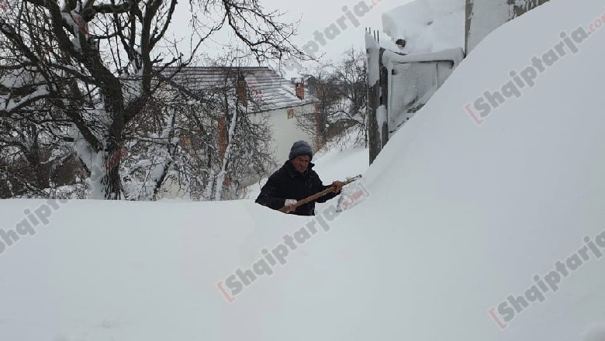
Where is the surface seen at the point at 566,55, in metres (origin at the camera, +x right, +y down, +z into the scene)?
(1.44, -0.63, 2.11)

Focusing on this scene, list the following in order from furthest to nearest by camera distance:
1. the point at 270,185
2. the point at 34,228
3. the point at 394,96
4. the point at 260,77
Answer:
the point at 260,77 → the point at 394,96 → the point at 270,185 → the point at 34,228

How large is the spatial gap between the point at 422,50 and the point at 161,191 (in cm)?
715

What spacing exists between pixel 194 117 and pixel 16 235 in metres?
6.35

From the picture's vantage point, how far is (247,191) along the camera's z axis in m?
16.3

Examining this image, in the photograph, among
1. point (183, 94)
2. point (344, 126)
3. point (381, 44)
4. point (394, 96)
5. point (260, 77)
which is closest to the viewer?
point (394, 96)

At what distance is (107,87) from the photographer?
205 inches

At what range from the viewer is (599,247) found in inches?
50.5

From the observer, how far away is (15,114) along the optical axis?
4.90m

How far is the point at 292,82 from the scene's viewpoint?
3094cm

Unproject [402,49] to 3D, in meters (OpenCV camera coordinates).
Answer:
(1.76, -2.12, 6.77)

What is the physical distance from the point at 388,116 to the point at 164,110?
4.14m

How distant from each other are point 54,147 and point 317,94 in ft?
94.1

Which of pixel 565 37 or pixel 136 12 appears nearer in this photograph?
pixel 565 37

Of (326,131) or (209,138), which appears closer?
(209,138)

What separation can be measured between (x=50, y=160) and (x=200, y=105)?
3185mm

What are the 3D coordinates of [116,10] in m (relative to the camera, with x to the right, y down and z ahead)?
(-2.71, -2.33, 5.63)

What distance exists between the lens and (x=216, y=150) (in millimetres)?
10289

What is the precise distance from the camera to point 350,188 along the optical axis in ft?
9.19

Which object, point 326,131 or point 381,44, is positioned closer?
point 381,44

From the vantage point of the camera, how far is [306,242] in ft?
6.89

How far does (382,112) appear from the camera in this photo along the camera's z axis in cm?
464

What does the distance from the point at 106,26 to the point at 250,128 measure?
5.66 m
